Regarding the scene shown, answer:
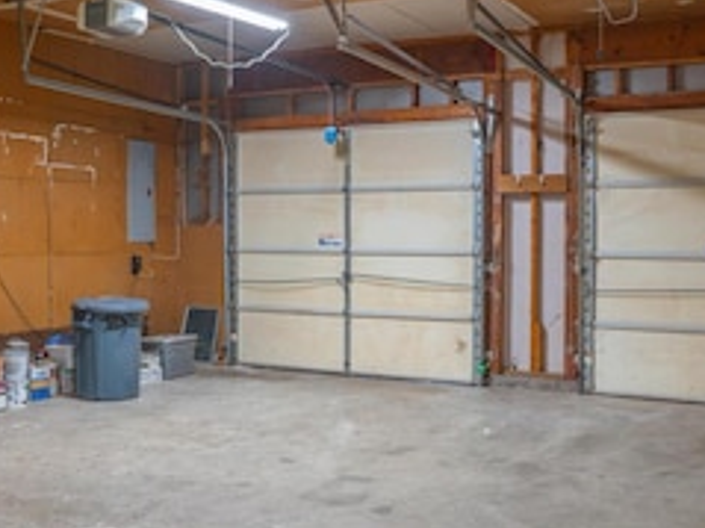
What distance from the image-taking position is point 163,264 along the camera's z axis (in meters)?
9.74

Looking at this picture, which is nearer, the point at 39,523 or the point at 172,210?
the point at 39,523

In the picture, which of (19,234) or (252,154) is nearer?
(19,234)

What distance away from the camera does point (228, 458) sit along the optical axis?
5540 millimetres

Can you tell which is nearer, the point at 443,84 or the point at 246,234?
the point at 443,84

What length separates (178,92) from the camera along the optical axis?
32.2 feet

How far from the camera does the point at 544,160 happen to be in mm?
8303

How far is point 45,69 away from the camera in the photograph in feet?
26.7

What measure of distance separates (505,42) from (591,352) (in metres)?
3.30

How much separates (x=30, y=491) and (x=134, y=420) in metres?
1.92

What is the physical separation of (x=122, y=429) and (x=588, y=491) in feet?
11.0

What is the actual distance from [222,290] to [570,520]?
605cm

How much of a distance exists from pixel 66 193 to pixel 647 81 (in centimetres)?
554

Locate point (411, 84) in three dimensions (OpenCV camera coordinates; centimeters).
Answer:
(60, -184, 891)

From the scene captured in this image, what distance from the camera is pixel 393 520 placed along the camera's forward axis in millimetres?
4340

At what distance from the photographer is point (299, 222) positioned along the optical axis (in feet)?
30.4

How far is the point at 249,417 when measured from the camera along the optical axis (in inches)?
270

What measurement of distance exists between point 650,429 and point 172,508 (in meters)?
3.75

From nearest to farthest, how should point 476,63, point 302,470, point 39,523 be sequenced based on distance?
point 39,523, point 302,470, point 476,63

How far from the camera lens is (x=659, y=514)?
4.46 m

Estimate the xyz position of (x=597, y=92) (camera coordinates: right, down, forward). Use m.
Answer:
(2.26, -1.58, 8.03)

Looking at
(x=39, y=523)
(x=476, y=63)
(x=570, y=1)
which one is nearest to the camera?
(x=39, y=523)

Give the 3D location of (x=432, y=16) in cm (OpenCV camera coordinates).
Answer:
(71, -221, 776)
